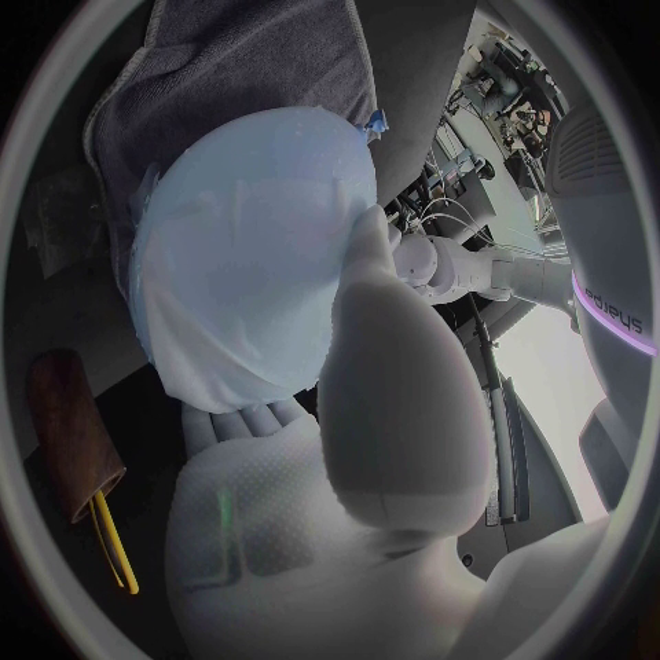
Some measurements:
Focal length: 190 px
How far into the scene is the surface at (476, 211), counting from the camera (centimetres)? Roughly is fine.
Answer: That's 90 cm.
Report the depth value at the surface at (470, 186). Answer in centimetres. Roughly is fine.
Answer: The depth is 89 cm.
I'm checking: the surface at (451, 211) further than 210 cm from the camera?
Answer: No
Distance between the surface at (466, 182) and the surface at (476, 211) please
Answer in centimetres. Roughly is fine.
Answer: Roughly 18 cm in a straight line.
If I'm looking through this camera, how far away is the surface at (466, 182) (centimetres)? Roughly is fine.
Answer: Its depth is about 90 cm.
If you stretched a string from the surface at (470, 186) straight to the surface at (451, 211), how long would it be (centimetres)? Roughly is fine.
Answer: Approximately 22 cm.
